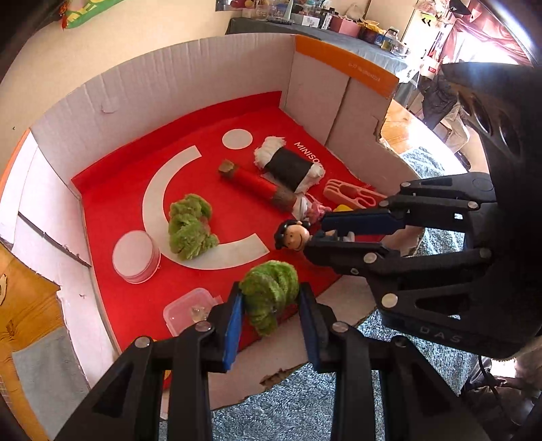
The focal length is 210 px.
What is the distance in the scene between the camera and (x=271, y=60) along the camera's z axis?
0.507 ft

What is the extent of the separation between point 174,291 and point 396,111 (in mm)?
510

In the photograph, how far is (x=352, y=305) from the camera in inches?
4.35

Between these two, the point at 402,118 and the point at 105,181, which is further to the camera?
the point at 402,118

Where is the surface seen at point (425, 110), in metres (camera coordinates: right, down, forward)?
(1.212, -0.967, 1.080)

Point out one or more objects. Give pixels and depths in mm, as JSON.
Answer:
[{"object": "red-floored cardboard box", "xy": [203, 78], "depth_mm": 143}, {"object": "figurine", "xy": [293, 234], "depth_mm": 133}, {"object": "red roll", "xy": [256, 185], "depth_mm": 166}, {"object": "black-and-white roll", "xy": [291, 163], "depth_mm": 169}, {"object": "fuzzy green ball", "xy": [269, 293], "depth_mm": 104}, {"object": "white round lid", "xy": [136, 251], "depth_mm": 127}]

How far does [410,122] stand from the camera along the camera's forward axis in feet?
1.071

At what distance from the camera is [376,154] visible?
16.9cm

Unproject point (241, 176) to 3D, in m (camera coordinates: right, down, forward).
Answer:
(-0.025, -0.048, 0.169)

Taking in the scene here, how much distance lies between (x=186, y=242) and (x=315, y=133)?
0.622ft

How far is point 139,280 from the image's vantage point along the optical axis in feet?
0.410

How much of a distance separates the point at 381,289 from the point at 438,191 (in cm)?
7.7

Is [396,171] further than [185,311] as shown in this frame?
Yes

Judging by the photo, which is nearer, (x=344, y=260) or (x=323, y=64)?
(x=344, y=260)

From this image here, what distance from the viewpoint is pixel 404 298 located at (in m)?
0.069

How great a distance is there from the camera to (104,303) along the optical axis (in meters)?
0.115

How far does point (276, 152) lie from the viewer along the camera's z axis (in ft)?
0.573

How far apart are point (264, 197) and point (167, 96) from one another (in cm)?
13.2
